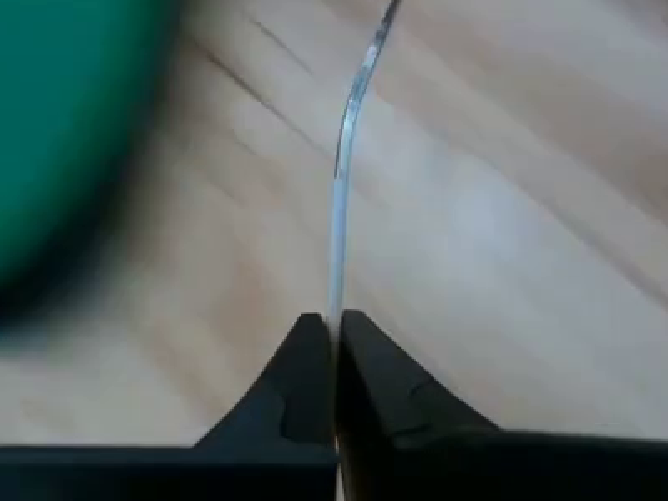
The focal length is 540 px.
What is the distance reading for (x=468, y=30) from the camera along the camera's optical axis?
210 millimetres

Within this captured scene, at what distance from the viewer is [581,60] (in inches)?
7.86

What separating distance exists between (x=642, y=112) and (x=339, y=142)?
0.10 m

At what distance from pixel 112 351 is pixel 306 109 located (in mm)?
127

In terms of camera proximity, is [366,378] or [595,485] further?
[366,378]

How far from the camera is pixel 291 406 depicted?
67 millimetres

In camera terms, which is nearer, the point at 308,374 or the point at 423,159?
the point at 308,374

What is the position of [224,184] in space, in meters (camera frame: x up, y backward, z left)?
(0.027, -0.213, 0.044)

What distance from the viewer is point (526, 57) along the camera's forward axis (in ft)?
0.67

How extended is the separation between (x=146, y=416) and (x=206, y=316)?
48 millimetres

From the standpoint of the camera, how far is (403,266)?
202 mm

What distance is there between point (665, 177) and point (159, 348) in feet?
0.62

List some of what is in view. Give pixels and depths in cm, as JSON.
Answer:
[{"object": "silver stem", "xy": [334, 259], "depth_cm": 20.2}, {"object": "fork", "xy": [353, 109], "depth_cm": 21.0}]

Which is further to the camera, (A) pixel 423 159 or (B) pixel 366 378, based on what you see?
(A) pixel 423 159

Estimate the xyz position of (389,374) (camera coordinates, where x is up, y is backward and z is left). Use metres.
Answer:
(-0.017, -0.078, -0.008)

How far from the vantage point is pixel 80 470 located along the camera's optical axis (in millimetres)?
33

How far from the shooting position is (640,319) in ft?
0.61

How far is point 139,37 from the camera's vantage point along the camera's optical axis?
0.691 ft
